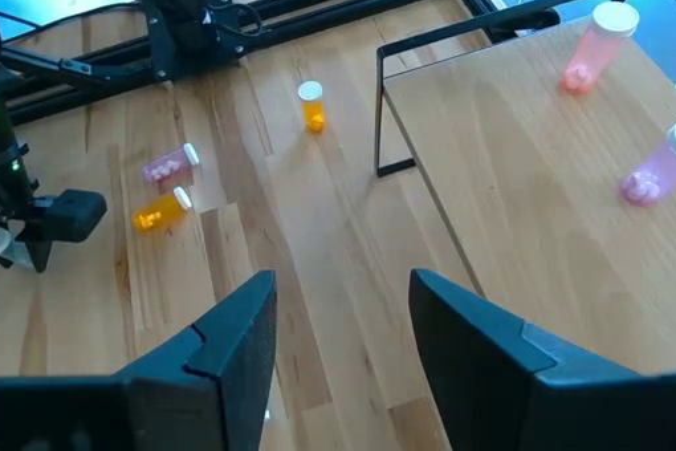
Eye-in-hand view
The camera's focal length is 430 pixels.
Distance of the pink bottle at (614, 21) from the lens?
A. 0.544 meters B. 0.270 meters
B
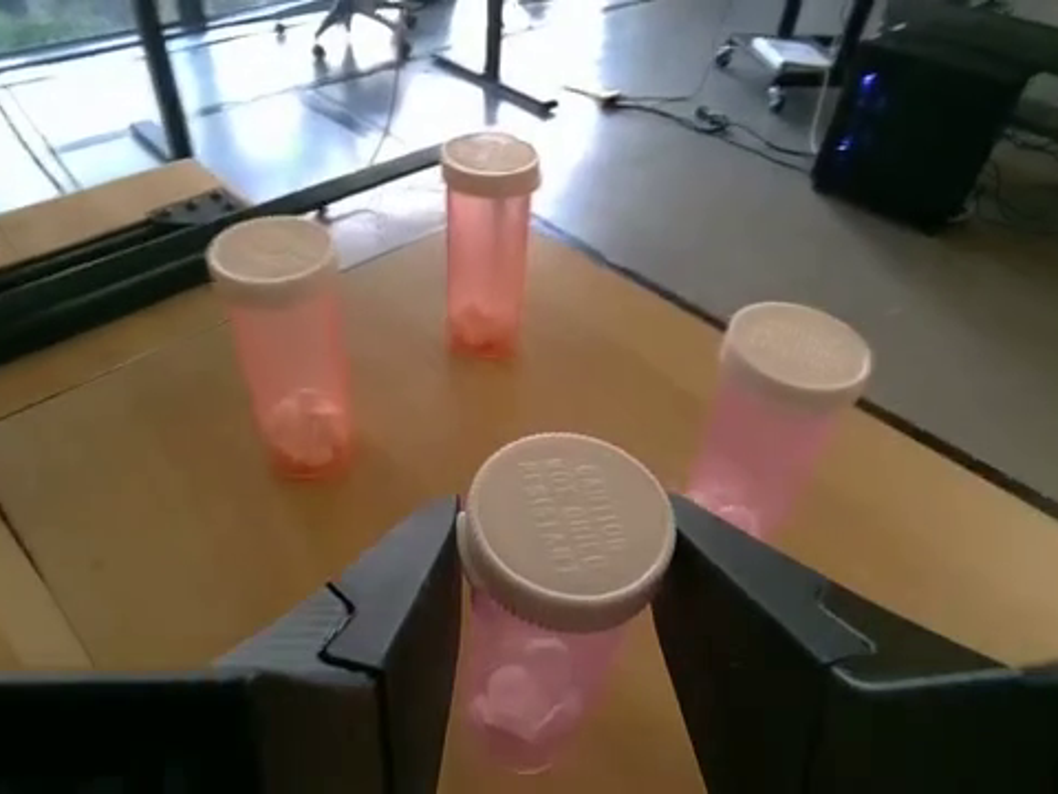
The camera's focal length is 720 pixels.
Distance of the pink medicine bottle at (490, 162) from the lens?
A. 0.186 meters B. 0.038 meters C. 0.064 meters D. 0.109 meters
A
